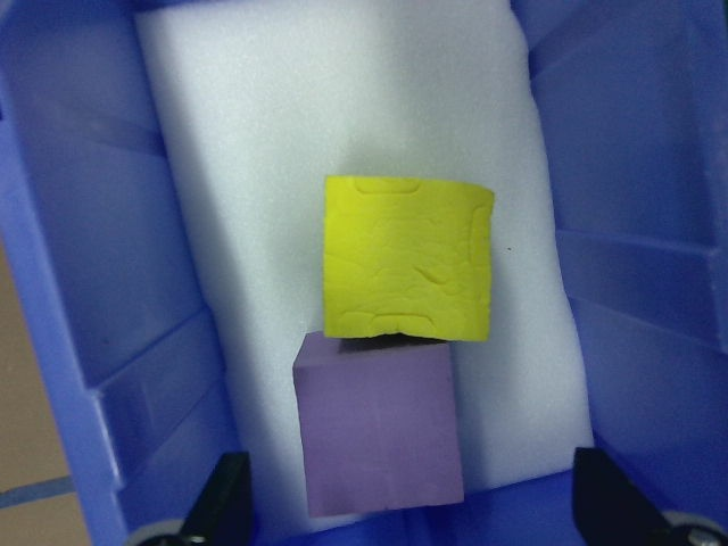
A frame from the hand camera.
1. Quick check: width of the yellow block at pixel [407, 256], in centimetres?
About 6.0 cm, judging by the image.
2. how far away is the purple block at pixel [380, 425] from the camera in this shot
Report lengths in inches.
I'd estimate 7.5 in.
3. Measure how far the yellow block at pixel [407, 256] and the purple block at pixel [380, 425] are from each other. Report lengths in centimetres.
Around 6.2 cm.
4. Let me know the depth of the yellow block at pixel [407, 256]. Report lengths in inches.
Approximately 7.3 in.
